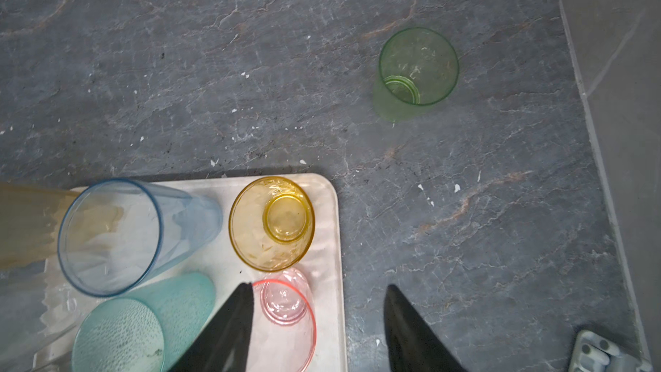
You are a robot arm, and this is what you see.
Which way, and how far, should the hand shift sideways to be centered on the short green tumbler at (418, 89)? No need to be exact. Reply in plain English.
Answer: The TCP must translate sideways to align with the short green tumbler at (418, 89), by 143 mm right.
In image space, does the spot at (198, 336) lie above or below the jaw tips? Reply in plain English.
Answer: In the picture, the spot at (198, 336) is below the jaw tips.
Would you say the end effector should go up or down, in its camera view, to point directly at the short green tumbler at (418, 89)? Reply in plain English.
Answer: Going by the hand-eye camera, the hand must shift toward the short green tumbler at (418, 89) up.
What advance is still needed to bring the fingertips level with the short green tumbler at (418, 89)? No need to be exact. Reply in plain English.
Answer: The approach-axis offset between the TCP and the short green tumbler at (418, 89) is 275 mm.
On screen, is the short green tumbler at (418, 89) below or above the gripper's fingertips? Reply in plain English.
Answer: In the photo, the short green tumbler at (418, 89) is above the gripper's fingertips.
